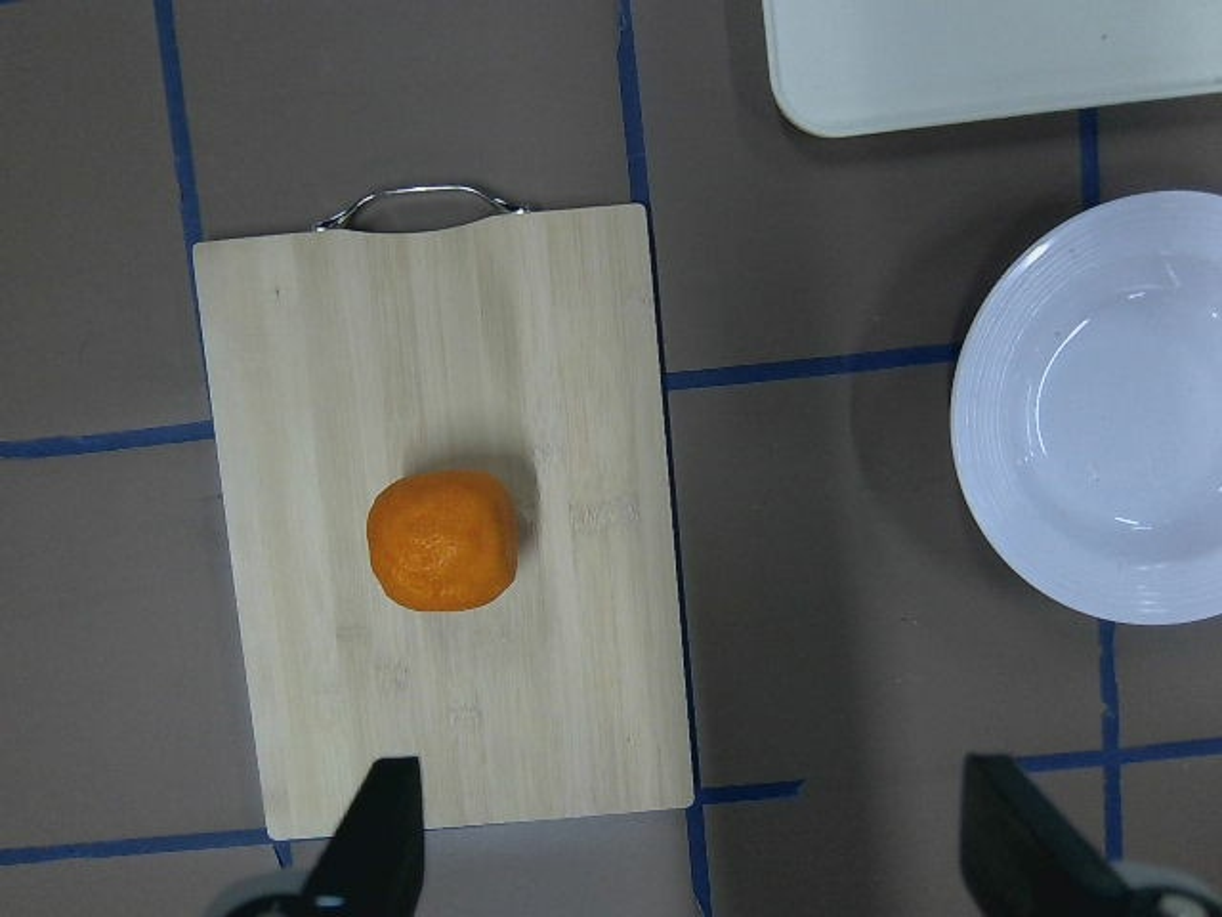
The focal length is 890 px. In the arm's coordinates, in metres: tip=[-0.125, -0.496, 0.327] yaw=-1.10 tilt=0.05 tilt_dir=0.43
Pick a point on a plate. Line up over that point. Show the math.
Plate: at (1089, 377)
Going straight down, the gripper lands at: (642, 531)
Error right in the picture ≈ 0.240 m
Error up in the picture ≈ 0.079 m
Picture right, in the arm's axes = (cos(yaw), sin(yaw)) = (cos(-1.10), sin(-1.10)) = (0.454, -0.891)
Picture up, in the arm's axes = (-sin(yaw), cos(yaw)) = (0.891, 0.454)
Move = error right × picture right + error up × picture up = 0.240 × (0.454, -0.891) + 0.079 × (0.891, 0.454) = (0.179, -0.178) m
Target = tip + move = (-0.125, -0.496) + (0.179, -0.178) = (0.054, -0.674) m
Distance to move = √(0.179² + (-0.178)²) = 0.252 m
Lined up already (within 0.02 m)? 0.252 ≥ 0.02, so no
